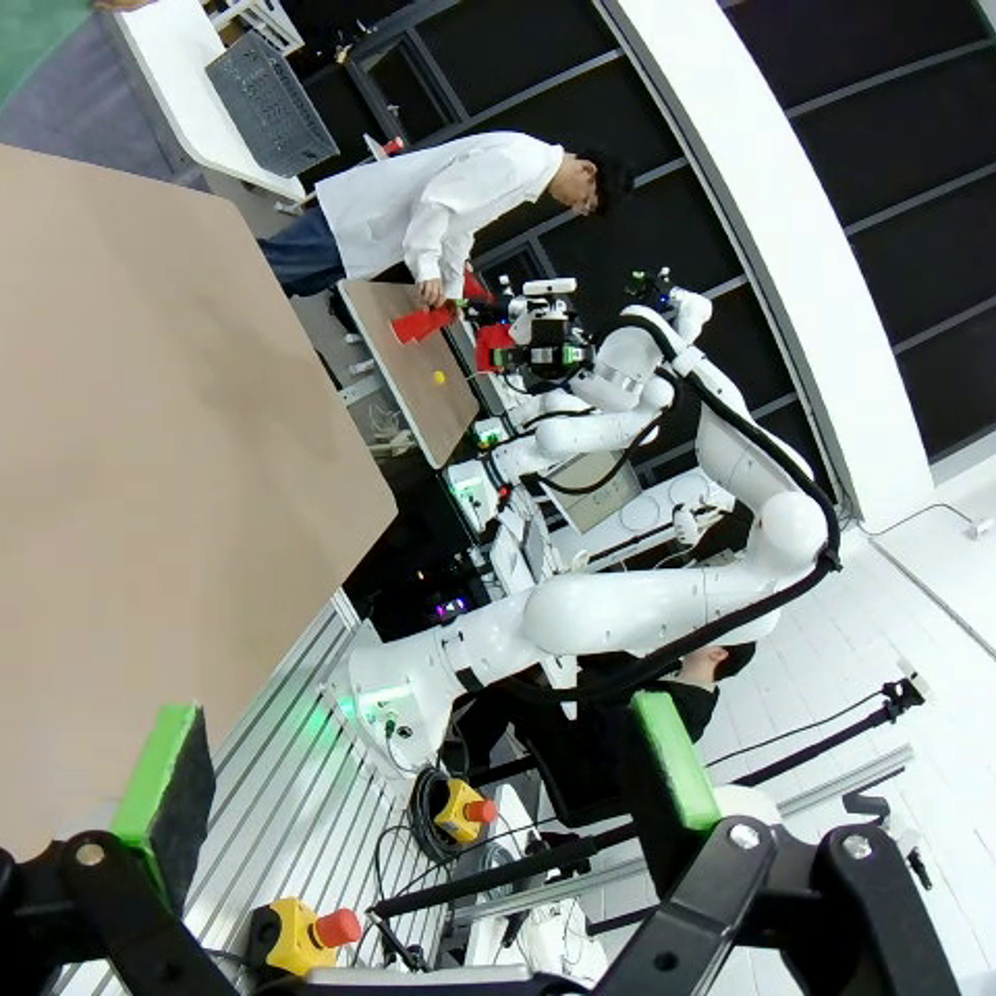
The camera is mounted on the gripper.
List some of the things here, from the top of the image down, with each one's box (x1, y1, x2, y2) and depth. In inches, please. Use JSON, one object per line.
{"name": "white table", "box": [114, 0, 305, 201], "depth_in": 48.8}
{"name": "gray plastic basket", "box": [205, 31, 338, 176], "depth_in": 53.3}

